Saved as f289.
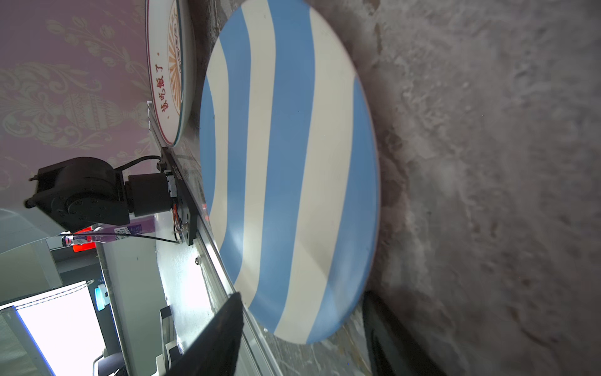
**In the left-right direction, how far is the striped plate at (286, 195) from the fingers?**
left 0.8 cm

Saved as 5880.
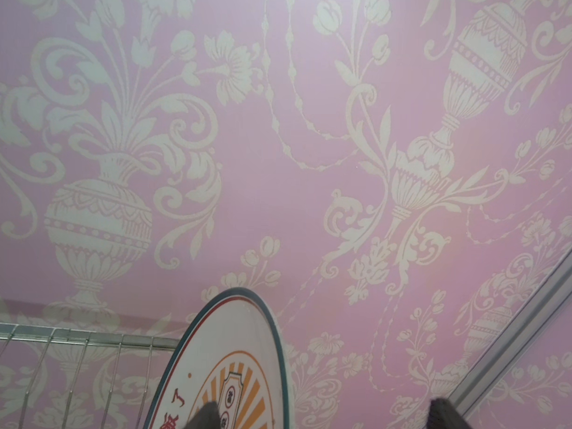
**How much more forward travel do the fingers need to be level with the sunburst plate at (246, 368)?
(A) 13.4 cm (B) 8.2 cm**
(B) 8.2 cm

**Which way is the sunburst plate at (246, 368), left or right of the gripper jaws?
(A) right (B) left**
(B) left

